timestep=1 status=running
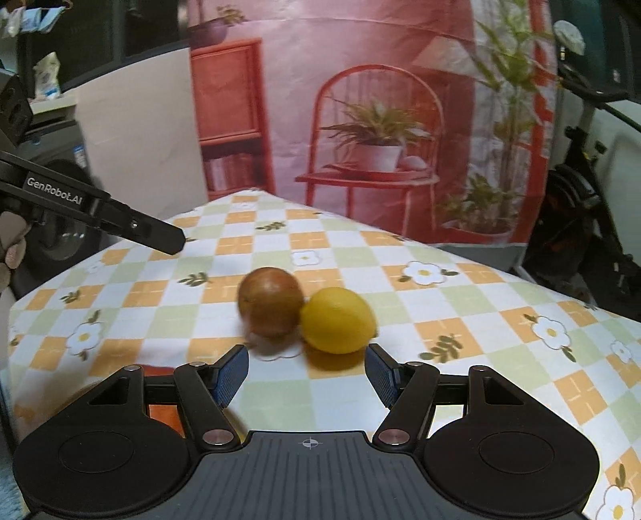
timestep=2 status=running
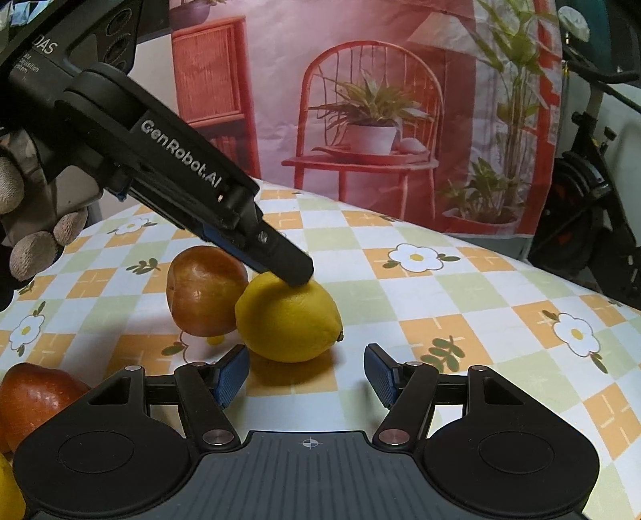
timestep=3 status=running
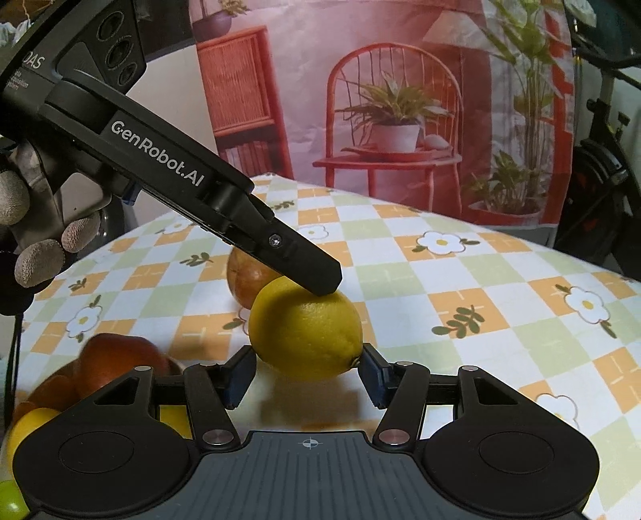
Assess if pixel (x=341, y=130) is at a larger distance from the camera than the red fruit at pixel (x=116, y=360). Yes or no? yes
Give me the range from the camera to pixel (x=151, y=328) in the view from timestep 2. 21.6 cm
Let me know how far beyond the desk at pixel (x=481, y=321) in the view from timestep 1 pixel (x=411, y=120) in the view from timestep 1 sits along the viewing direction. 48.3 cm
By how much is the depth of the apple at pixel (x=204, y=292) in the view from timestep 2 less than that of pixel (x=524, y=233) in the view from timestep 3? 72.2 cm
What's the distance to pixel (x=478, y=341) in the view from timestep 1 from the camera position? 25.4 cm
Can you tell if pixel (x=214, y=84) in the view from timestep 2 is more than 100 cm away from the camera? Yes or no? no
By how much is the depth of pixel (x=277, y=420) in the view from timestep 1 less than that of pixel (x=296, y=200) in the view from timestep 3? 26.9 cm
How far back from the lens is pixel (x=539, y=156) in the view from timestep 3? 72.8 cm
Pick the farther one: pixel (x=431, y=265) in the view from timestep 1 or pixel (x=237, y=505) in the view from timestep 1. pixel (x=431, y=265) in the view from timestep 1
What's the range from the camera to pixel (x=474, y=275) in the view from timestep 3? 25.5 cm
